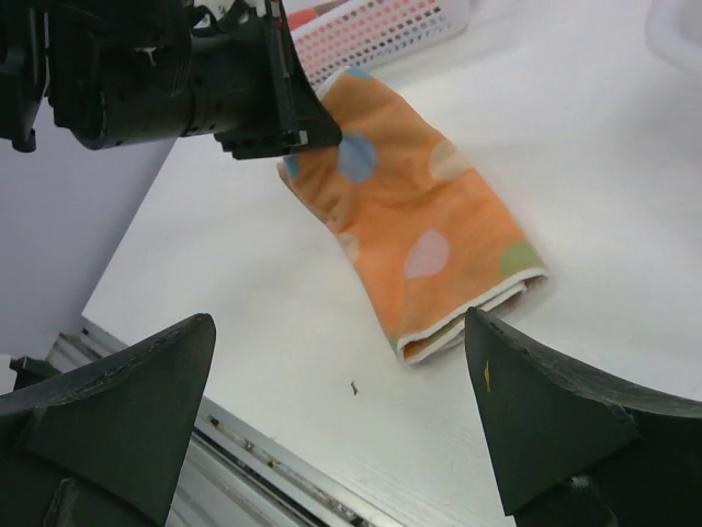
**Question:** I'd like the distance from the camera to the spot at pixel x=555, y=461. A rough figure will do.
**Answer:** 8 cm

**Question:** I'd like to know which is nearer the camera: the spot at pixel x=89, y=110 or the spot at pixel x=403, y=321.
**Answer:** the spot at pixel x=89, y=110

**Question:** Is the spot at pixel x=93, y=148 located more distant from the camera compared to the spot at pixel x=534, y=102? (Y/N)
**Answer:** N

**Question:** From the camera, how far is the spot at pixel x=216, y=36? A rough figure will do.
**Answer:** 26 cm

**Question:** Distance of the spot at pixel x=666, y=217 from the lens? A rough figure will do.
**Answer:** 28 cm

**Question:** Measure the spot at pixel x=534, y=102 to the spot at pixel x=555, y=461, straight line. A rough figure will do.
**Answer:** 37 cm

